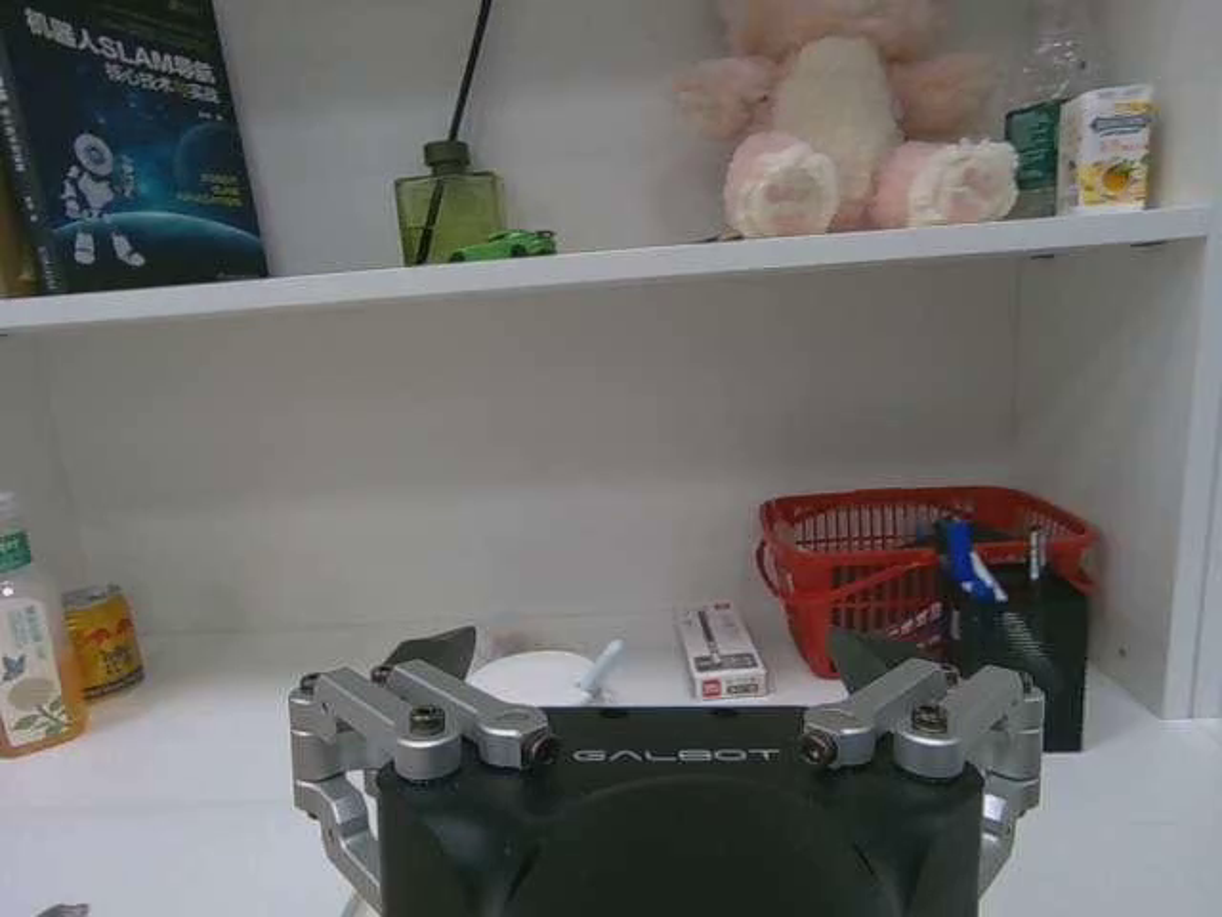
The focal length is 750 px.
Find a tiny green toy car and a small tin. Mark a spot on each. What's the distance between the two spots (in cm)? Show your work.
Tiny green toy car: pixel (501, 241), depth ≈ 52.7 cm
Small tin: pixel (105, 640), depth ≈ 66.1 cm
Offset in the image plane ≈ 48.5 cm
Depth offset = 66.1 − 52.7 = 13.4 cm
Total distance = √(offset in the image plane² + depth offset²) = √(48.5² + 13.4²) = 50.3 cm
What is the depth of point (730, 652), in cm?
62.7
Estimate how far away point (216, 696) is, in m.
0.659
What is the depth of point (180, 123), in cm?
63.0
